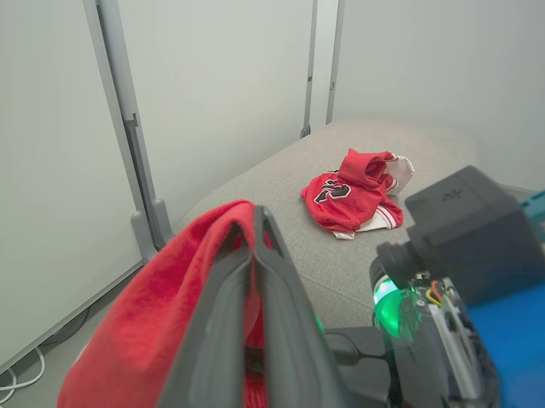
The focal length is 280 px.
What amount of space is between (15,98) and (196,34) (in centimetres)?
49.6

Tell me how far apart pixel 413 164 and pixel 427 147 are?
155mm

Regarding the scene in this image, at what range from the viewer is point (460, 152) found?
867 millimetres

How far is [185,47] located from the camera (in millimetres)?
757

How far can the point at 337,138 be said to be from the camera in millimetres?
913

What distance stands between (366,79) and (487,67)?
472 mm

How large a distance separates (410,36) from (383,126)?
0.468 meters

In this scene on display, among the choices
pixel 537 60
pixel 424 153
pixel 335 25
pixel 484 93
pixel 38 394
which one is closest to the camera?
pixel 38 394

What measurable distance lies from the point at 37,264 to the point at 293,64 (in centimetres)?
124.3

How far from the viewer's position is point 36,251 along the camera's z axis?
0.564 meters

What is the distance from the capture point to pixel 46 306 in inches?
24.08

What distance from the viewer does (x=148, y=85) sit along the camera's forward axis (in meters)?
0.693

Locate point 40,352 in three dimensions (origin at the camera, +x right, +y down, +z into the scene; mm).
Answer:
(-580, 374, 653)

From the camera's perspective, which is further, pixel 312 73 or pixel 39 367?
pixel 312 73

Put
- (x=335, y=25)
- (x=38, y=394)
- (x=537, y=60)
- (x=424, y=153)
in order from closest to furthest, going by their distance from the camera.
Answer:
(x=38, y=394), (x=424, y=153), (x=537, y=60), (x=335, y=25)

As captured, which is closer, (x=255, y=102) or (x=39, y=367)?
(x=39, y=367)

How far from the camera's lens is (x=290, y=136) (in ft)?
4.957

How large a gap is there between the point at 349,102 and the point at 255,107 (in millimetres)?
575

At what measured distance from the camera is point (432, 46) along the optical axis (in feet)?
3.696

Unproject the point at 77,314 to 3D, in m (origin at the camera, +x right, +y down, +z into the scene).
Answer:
(-0.504, 0.288, 0.690)

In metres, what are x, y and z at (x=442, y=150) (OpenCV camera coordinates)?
(0.507, -0.160, 0.834)

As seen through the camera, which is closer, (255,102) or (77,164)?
(77,164)

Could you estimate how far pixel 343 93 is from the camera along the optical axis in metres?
1.437
